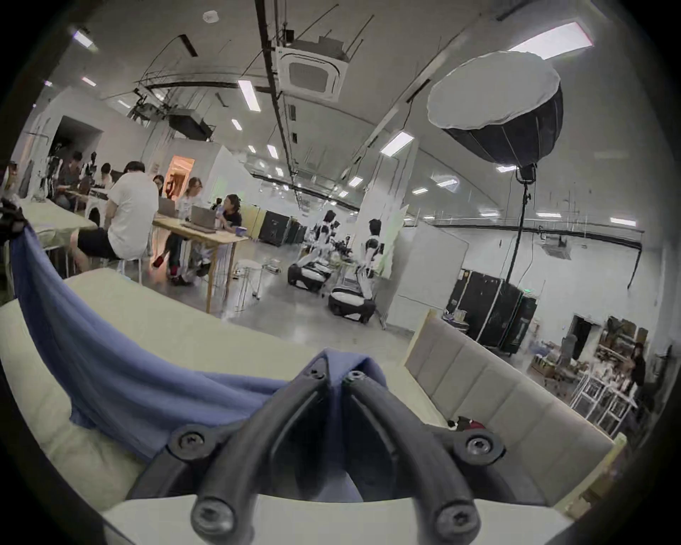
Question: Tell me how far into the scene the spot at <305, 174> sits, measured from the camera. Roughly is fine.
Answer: I'd say 316 in.

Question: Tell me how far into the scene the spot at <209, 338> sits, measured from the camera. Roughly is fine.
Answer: I'd say 28 in.

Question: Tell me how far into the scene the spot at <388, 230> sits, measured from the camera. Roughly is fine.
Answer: I'd say 151 in.

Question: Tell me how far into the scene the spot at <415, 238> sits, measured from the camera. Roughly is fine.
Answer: I'd say 116 in.

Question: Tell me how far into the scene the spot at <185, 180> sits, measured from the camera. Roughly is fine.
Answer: I'd say 201 in.

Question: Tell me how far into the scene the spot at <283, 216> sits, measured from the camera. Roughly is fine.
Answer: I'd say 296 in.

